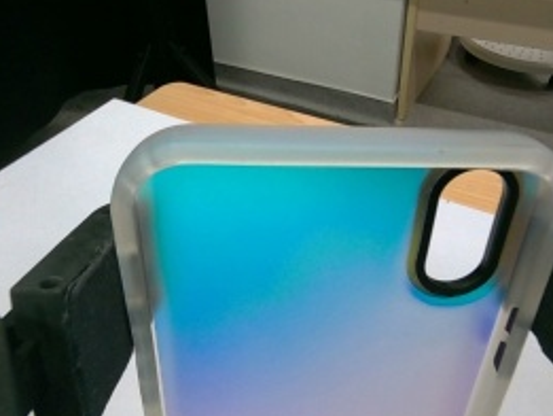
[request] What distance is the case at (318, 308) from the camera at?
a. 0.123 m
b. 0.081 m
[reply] b
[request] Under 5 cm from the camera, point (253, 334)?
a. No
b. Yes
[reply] a
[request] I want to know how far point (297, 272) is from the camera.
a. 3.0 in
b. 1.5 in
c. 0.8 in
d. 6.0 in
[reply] a
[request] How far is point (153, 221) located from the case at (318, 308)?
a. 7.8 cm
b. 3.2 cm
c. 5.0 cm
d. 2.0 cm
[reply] b
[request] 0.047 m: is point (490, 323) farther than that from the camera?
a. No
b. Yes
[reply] b
